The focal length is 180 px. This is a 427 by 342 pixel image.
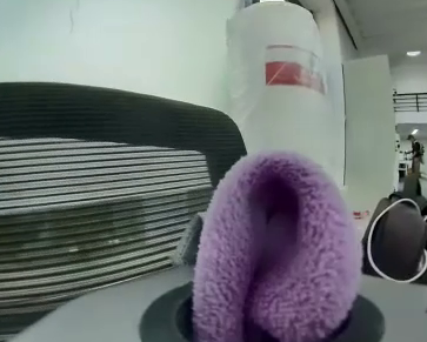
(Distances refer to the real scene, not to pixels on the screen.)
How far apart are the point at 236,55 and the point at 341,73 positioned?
1.543m

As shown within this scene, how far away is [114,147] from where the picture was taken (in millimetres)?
125

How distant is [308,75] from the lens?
13.22 inches

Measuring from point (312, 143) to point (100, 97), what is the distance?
15.87 inches

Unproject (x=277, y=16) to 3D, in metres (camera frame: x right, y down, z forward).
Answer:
(0.135, -0.388, 0.333)

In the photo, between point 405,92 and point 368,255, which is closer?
point 368,255

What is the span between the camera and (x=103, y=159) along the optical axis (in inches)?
4.71

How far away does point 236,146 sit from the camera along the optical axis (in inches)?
6.53

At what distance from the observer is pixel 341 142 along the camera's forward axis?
4.261 feet

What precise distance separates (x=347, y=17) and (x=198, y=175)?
117.23 inches

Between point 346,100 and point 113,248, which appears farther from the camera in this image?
point 346,100

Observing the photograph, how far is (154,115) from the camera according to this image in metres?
0.142

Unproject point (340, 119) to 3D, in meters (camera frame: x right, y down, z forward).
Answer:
(1.128, -0.482, 1.298)

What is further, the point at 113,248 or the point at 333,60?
the point at 333,60

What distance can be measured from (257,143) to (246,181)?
0.338m

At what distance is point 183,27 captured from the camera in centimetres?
74.8

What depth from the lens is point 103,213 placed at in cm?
11.2

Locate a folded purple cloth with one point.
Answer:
(275,245)
